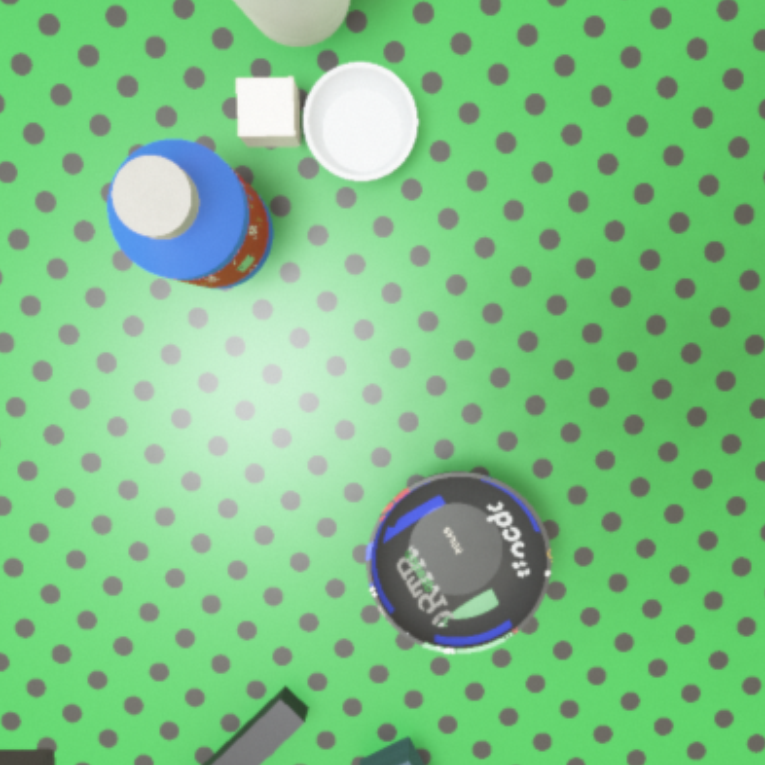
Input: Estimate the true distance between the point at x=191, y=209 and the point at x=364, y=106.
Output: ~0.143 m
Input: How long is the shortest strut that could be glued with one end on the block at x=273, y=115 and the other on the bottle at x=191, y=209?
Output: ~0.016 m
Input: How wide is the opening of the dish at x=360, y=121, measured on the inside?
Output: ~0.051 m
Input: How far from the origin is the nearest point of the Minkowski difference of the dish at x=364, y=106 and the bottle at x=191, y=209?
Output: ~0.034 m
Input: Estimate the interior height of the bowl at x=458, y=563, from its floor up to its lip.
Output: ~0.031 m
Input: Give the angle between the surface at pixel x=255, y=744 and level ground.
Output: ~0 deg
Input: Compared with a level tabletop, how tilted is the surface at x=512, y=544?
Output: ~41 deg
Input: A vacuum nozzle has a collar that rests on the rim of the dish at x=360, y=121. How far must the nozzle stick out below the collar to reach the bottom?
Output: ~0.018 m
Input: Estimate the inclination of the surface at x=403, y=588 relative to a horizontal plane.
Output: ~46 deg
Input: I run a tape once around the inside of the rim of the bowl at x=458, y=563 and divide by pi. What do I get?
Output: ~0.088 m
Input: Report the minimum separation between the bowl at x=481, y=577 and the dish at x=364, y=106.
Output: ~0.147 m
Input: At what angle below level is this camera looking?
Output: ~87 deg
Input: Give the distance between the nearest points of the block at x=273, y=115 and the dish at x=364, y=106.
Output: ~0.004 m
